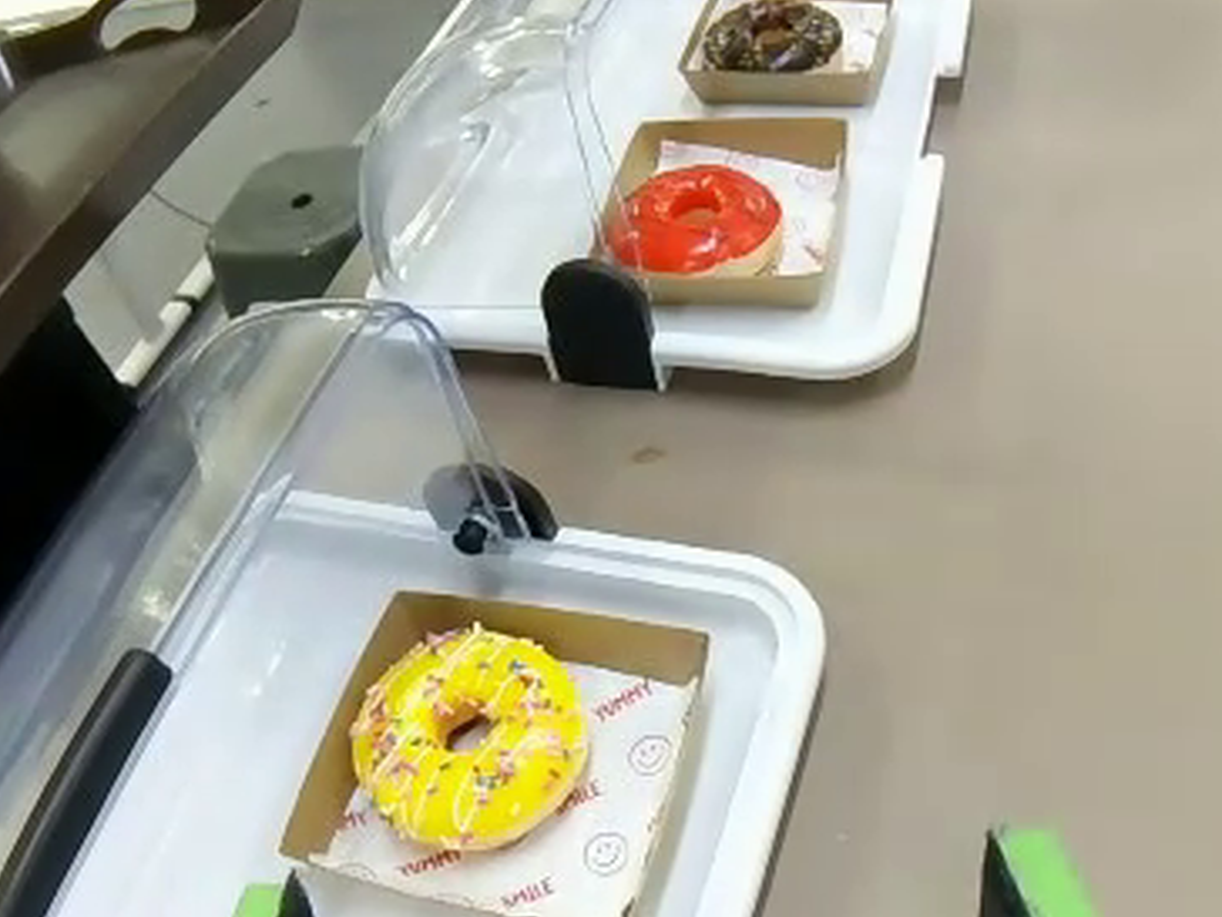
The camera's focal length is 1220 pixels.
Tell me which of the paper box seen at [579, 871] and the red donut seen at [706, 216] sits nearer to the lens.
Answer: paper box
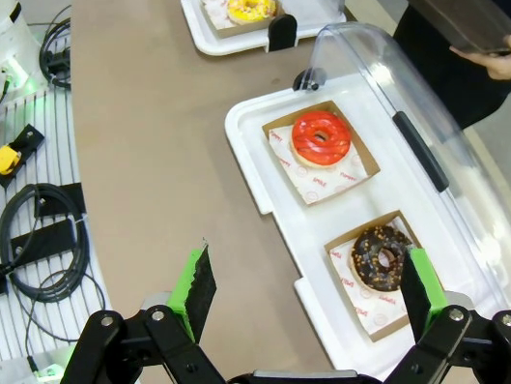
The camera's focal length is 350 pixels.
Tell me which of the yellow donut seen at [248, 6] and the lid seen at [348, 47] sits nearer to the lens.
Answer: lid
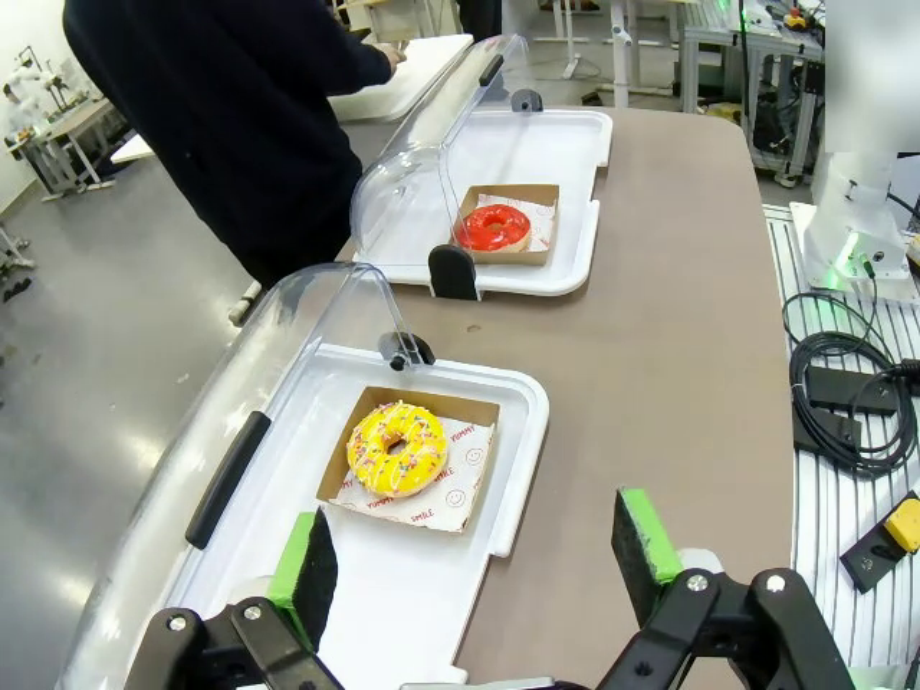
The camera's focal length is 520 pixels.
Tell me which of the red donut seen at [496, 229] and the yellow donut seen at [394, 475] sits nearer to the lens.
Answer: yellow donut
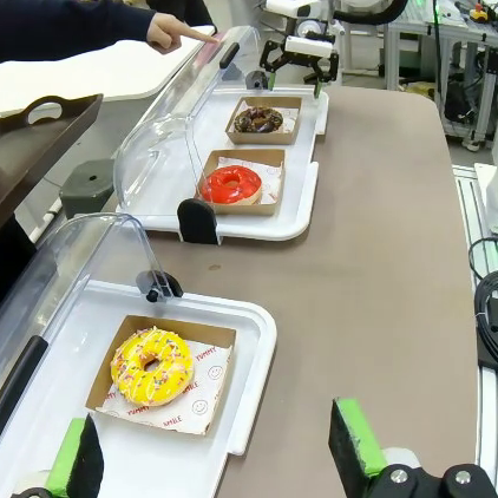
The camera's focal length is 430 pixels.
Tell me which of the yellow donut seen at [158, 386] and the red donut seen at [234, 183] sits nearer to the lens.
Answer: yellow donut
